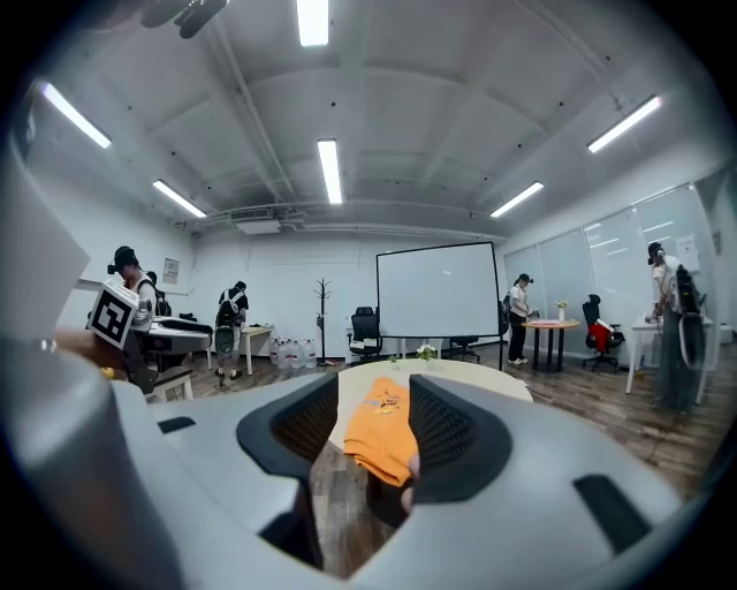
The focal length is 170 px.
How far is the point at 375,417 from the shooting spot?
1.688 ft

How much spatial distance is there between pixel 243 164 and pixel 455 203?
4827 mm

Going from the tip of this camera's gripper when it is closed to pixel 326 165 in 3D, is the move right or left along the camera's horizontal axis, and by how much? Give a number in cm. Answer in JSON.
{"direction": "left", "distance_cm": 57.3}

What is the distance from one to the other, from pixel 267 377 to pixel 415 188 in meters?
4.838

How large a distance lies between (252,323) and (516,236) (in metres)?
6.736

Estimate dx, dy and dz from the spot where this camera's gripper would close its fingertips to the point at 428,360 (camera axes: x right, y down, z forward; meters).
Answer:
(0.343, 0.368, 0.896)

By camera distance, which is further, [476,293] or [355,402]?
[476,293]

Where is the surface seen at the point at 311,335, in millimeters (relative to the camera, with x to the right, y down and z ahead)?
(-1322, 929, 3466)

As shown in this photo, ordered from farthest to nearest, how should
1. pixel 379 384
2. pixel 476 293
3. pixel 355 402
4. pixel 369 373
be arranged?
pixel 476 293 > pixel 369 373 > pixel 379 384 > pixel 355 402

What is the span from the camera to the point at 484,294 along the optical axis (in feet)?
4.871

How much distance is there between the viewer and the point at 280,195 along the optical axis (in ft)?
10.545

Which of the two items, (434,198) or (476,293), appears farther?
(434,198)

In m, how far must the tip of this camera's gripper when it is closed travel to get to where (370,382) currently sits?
0.864

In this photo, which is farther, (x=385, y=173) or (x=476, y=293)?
(x=385, y=173)

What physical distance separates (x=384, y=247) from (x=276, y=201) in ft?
8.539

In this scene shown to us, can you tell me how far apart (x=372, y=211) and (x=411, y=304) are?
2.985 metres

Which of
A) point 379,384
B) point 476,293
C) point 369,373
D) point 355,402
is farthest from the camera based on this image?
point 476,293

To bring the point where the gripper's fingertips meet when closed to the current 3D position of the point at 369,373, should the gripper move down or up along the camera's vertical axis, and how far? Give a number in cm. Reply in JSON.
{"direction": "down", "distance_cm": 43.8}

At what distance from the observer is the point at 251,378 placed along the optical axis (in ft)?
7.561

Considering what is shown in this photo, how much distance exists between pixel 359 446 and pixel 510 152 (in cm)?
437.1

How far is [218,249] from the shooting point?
3535 mm

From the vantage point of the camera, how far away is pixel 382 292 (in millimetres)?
1846

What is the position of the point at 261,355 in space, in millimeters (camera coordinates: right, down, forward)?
(-2499, 1418, 3336)

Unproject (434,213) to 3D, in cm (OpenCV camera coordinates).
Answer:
(152.3, -197.3, 403.7)

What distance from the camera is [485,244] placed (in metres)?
1.496

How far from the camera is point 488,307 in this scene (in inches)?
57.55

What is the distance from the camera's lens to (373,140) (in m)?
2.330
